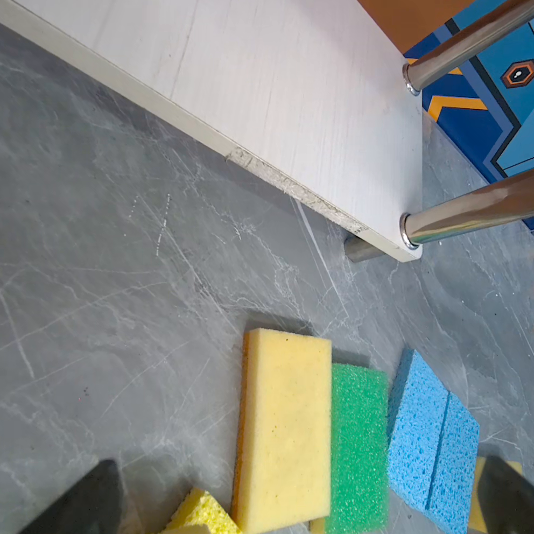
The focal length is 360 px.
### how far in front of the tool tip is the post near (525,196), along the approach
~17.6 centimeters.

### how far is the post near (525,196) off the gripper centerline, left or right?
Right 15.4 centimeters.

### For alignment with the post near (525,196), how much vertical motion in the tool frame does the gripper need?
Up 2.2 centimeters.

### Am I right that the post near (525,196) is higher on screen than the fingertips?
Yes.

